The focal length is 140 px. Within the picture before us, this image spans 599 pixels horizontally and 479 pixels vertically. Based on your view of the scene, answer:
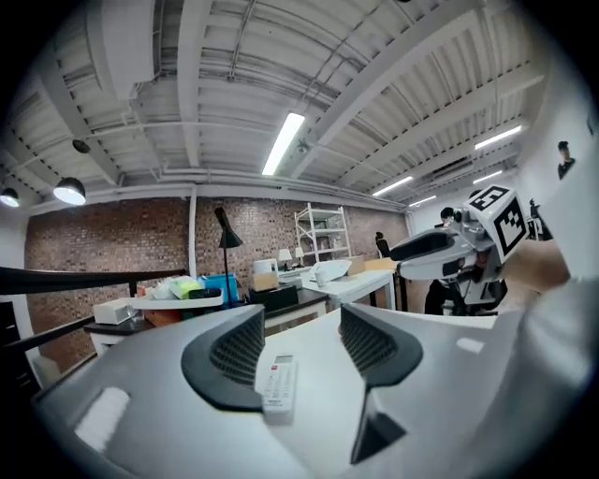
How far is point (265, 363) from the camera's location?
0.747 ft

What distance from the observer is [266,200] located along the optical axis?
303.4cm

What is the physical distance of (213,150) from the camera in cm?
203.9

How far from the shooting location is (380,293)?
8.042 feet

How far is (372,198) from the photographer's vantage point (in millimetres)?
4538

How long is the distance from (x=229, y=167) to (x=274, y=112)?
5.073 feet

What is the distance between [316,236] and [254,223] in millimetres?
1462

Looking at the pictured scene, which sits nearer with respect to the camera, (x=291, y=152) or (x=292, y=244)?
(x=291, y=152)

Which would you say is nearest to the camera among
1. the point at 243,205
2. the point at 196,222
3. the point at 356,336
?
the point at 356,336

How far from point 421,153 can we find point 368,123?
2000mm

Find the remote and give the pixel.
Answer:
[278,382]

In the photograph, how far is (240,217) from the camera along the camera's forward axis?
268.6 cm

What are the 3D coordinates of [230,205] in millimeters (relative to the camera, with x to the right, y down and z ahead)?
(-1461, -631, 2644)

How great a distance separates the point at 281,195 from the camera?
3216 mm

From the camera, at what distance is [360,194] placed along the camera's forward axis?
13.129 feet

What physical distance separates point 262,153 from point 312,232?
1809 millimetres

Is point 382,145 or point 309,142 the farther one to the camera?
point 382,145

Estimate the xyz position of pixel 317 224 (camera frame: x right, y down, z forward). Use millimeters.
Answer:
(368, -298, 3590)
